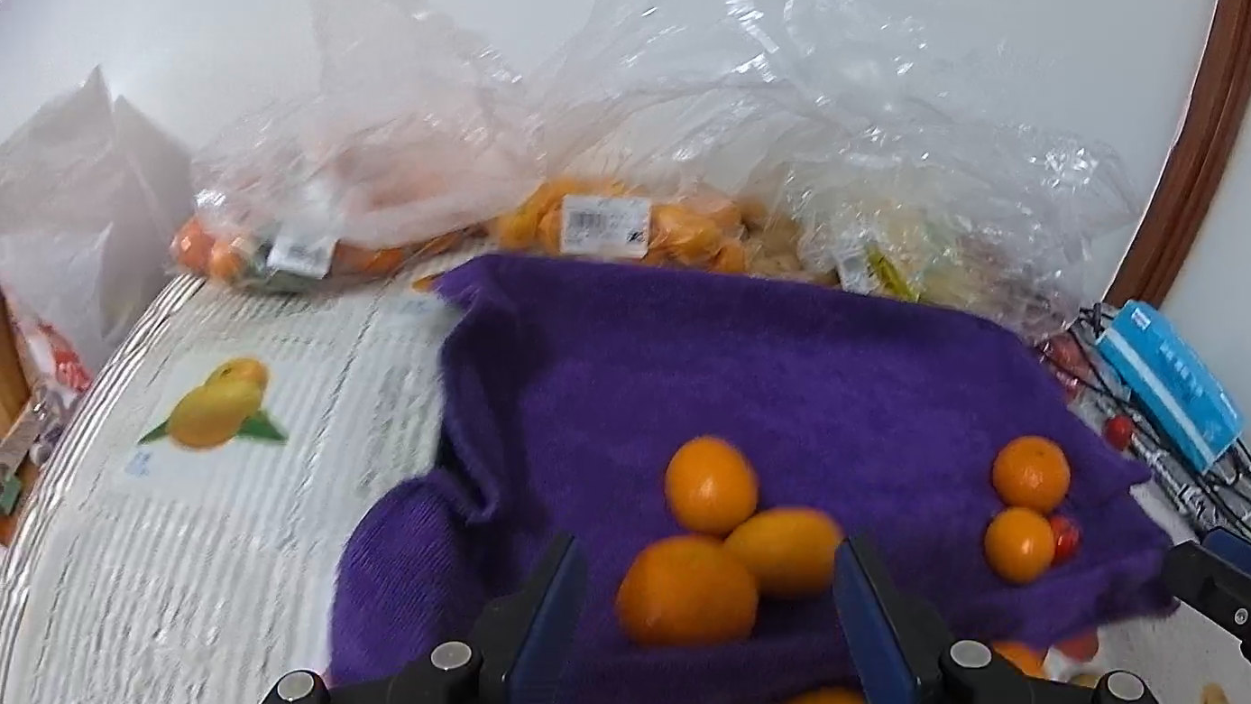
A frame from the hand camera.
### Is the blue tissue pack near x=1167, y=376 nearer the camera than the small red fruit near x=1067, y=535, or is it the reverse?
small red fruit

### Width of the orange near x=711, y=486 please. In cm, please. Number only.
3.2

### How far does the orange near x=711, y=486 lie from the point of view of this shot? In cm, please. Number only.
18.9

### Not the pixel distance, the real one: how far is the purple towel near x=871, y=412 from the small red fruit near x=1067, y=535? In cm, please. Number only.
12.3

